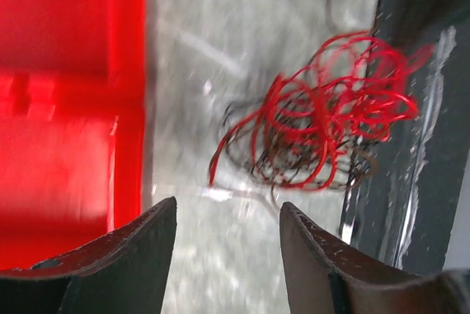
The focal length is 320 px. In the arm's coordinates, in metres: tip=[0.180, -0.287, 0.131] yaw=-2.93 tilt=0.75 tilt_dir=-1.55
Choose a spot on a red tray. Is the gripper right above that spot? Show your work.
Red tray: at (61, 31)
Where the gripper would land: (208, 169)
Gap right in the image ~ -0.106 m
Gap up in the image ~ 0.103 m
Image right, in the arm's axes = (cos(yaw), sin(yaw)) = (cos(-2.93), sin(-2.93)) = (-0.978, -0.210)
Image up, in the arm's axes = (-sin(yaw), cos(yaw)) = (0.210, -0.978)
Move = gap right * image right + gap up * image up = -0.106 * (-0.978, -0.210) + 0.103 * (0.210, -0.978) = (0.125, -0.078) m
Goal = tip + move = (0.180, -0.287) + (0.125, -0.078) = (0.305, -0.365) m
Length of the move = sqrt(0.125**2 + (-0.078)**2) = 0.147 m
Lined up (within 0.02 m)? 0.147 >= 0.02, so no
